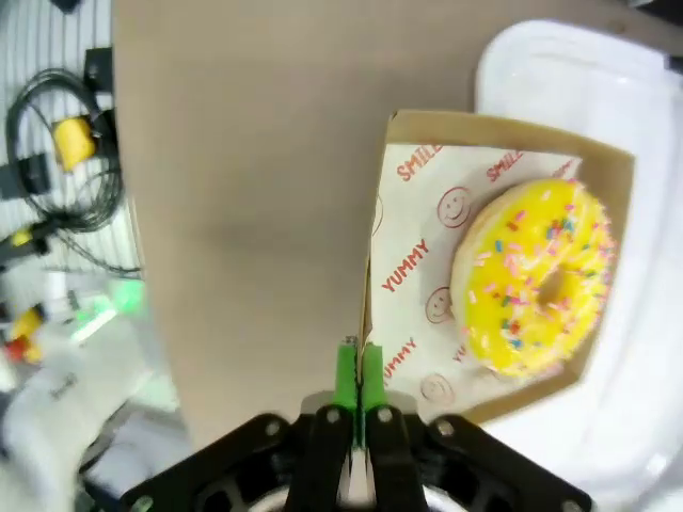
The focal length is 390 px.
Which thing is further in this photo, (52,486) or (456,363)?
(52,486)

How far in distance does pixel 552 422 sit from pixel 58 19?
758 mm

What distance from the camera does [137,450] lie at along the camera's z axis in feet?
5.219

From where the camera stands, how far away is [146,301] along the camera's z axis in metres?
0.501

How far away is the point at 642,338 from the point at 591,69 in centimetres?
23.0

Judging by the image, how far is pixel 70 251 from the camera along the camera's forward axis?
47.5cm

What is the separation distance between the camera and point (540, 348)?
0.154 metres

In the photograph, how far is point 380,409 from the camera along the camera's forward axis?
0.351 feet

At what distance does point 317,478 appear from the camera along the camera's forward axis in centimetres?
7.8

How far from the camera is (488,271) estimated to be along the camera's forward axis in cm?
14.0

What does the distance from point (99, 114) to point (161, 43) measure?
0.214m

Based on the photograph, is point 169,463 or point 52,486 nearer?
point 52,486

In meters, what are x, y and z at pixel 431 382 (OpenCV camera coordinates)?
(0.042, 0.055, 0.174)

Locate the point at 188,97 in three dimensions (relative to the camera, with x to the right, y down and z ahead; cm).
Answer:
(-10.7, -11.6, 23.6)

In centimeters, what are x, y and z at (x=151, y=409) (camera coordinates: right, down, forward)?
(-104.7, 78.5, 184.3)

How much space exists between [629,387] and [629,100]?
0.262m

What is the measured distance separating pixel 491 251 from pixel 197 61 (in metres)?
0.221

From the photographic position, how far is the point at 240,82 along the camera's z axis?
0.229m

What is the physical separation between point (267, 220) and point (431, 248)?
14.8 centimetres

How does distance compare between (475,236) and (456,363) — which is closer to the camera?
(475,236)

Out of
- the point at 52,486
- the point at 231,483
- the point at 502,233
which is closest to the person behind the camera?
the point at 231,483

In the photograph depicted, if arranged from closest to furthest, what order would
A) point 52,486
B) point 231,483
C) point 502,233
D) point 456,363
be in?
point 231,483 → point 502,233 → point 456,363 → point 52,486

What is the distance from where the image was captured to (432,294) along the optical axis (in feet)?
0.527
